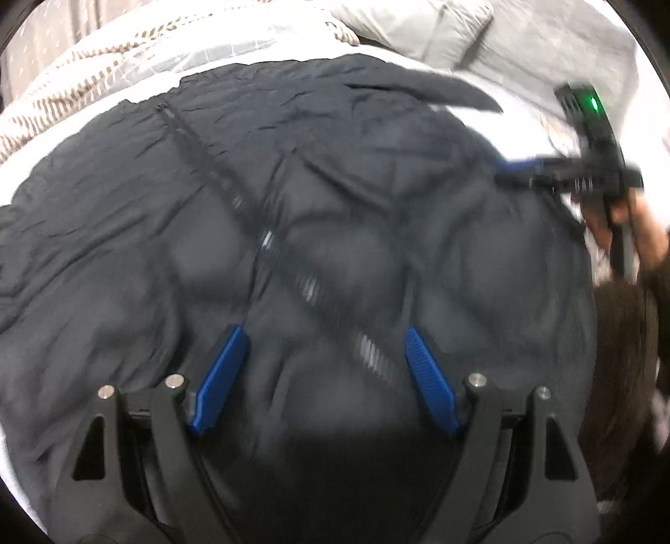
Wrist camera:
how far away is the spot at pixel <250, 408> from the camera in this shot 3.9 inches
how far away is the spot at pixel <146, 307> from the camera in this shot 4.8 inches
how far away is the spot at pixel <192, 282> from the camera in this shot 5.3 inches
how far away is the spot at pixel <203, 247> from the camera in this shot 5.7 inches
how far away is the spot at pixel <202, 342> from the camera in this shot 4.7 inches
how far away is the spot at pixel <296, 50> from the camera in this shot 20.9 inches
